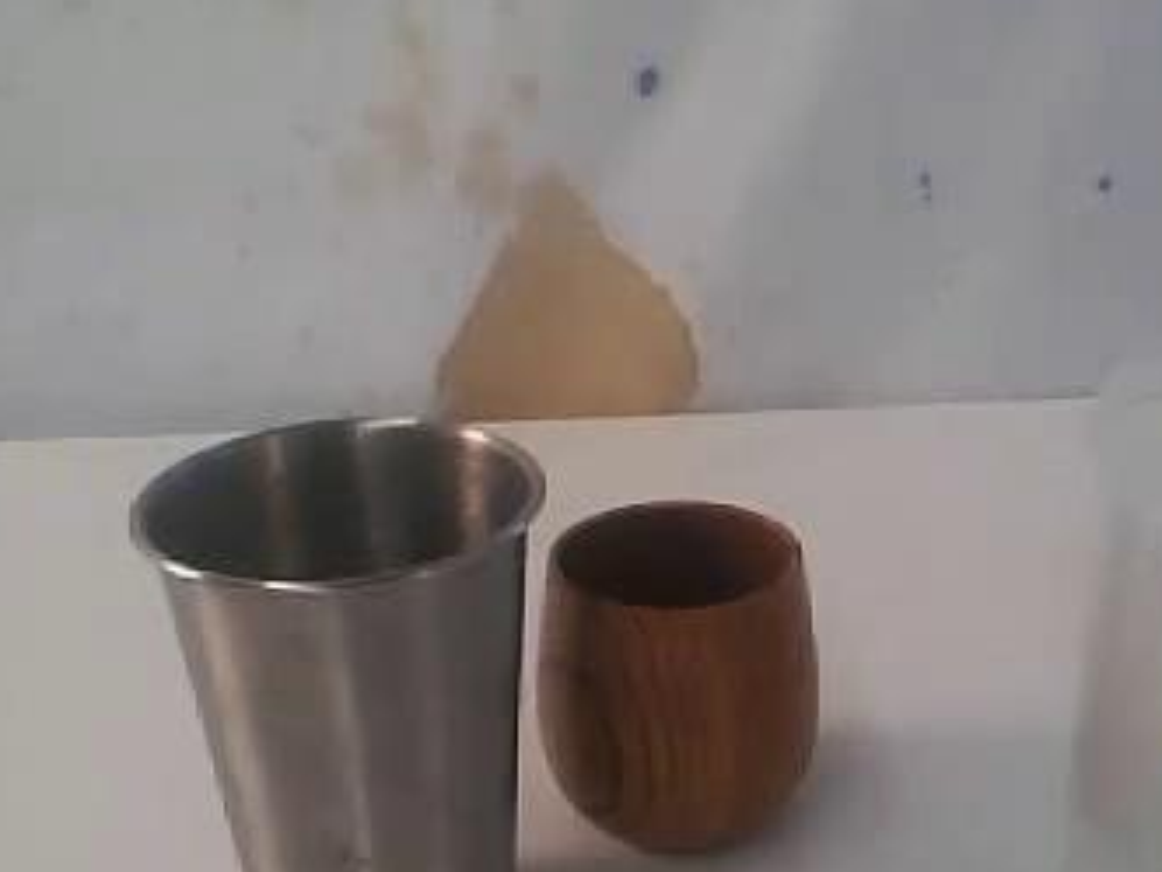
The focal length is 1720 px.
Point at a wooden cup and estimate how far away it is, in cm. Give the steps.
Position in the image: (677, 628)
Edges: (679, 502), (679, 852)
Apparent size = 852 - 502 = 350 px
Actual size ~ 9.4 cm
Depth = focal length * actual size / apparent size = 1720 * 9.4 / 350 = 46.2 cm
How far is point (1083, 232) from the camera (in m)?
0.73
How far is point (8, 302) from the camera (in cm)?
72.8
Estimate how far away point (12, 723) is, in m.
0.54
